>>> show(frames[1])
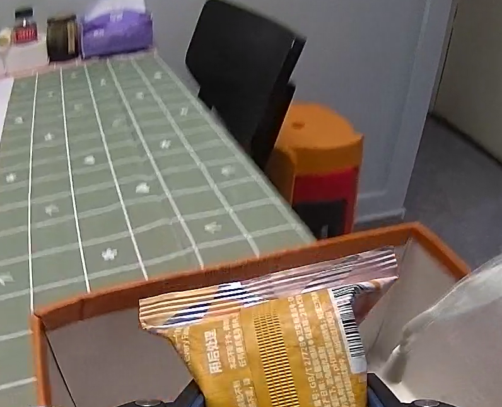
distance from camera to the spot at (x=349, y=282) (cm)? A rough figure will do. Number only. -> 13
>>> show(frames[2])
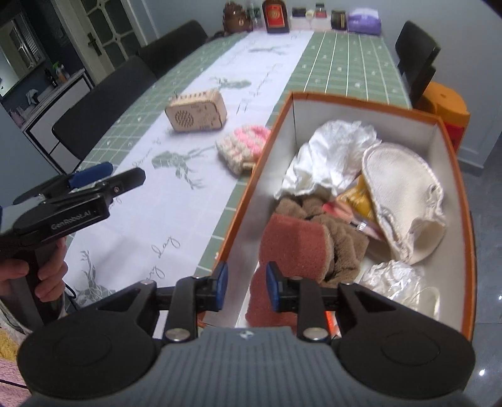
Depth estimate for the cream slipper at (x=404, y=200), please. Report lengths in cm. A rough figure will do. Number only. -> 24
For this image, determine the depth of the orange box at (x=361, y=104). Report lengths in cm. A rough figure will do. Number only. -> 25
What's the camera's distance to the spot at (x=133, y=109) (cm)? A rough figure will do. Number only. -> 61
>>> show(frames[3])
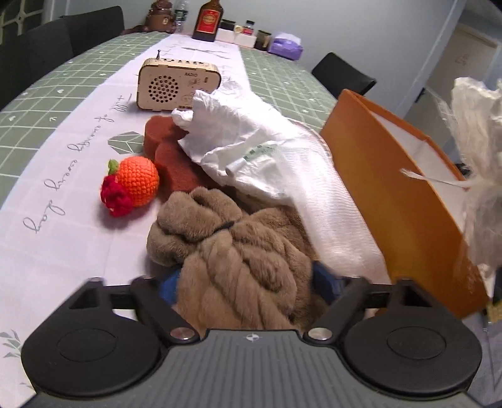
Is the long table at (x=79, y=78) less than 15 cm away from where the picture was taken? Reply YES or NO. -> NO.
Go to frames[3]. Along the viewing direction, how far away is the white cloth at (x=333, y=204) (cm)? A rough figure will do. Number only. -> 16
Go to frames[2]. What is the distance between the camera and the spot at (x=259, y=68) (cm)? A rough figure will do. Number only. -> 58
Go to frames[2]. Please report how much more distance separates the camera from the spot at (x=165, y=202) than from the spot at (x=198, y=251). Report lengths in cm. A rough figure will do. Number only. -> 6
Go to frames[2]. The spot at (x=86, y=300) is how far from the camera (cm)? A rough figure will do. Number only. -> 30
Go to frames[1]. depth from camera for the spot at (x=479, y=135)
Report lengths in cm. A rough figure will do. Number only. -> 243
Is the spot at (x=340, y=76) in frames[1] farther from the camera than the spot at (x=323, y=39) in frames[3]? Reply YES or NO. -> YES.
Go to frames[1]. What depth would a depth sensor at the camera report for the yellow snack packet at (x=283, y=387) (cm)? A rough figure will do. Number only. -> 12
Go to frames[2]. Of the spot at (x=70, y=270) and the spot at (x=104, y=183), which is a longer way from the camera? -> spot at (x=70, y=270)
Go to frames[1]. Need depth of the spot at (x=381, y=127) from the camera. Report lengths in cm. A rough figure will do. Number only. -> 144
